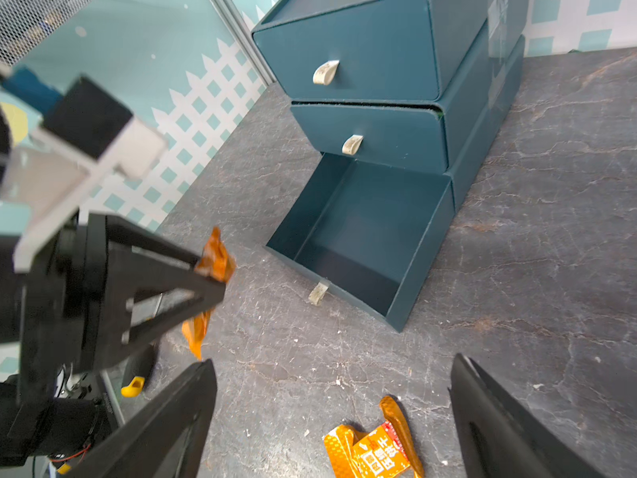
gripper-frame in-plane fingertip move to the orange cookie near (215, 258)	left: 0.090m and down: 0.023m
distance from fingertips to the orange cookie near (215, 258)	0.149m
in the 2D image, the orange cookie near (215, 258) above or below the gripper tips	above
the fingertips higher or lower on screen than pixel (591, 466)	higher
